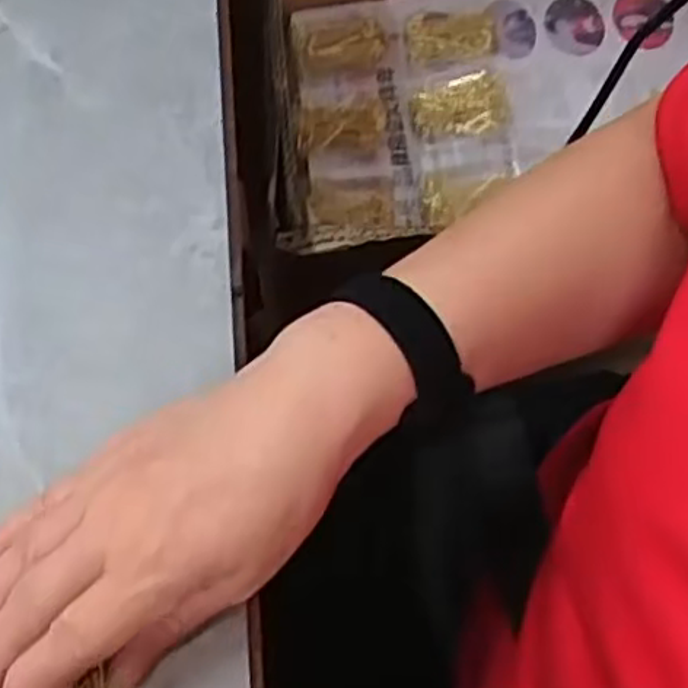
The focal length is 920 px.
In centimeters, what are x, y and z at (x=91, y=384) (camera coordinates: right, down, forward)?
(-10.6, 1.7, 38.0)

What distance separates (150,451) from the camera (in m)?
0.33

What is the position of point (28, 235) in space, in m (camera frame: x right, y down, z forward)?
(-0.143, -0.049, 0.404)

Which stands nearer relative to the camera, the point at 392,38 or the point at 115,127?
the point at 115,127

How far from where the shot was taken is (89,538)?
316 mm

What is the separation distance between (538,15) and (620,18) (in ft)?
0.22

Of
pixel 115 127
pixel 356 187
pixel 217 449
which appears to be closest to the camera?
pixel 217 449

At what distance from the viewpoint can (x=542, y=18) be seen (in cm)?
78.9

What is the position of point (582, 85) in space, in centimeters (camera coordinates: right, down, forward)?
(19.4, -21.2, 75.9)

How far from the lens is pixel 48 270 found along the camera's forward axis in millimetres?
398

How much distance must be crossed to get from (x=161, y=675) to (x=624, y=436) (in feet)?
0.60

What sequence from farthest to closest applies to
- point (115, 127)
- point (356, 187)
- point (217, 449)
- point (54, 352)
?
point (356, 187) → point (115, 127) → point (54, 352) → point (217, 449)

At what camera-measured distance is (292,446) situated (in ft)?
1.06

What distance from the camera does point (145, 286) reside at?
0.40m

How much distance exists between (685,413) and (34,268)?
269 millimetres

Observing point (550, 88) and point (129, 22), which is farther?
point (550, 88)

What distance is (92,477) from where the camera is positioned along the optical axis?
336 mm

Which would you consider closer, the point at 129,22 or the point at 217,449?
the point at 217,449

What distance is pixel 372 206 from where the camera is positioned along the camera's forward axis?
72.5 cm

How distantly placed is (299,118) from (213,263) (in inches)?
13.95

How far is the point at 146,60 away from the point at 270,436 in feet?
0.73

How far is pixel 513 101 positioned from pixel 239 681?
0.53m

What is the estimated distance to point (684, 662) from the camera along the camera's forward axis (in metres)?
0.26
